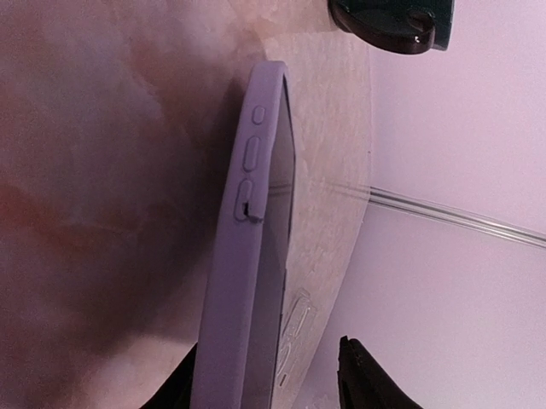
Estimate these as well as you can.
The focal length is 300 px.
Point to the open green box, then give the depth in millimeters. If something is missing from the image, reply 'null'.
null
need to line up on the lilac case at pixel column 226, row 281, how much each way
(in millimeters)
If something is missing from the image, reply 'null'.
left 12, up 41
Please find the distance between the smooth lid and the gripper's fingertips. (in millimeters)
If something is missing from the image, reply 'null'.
null
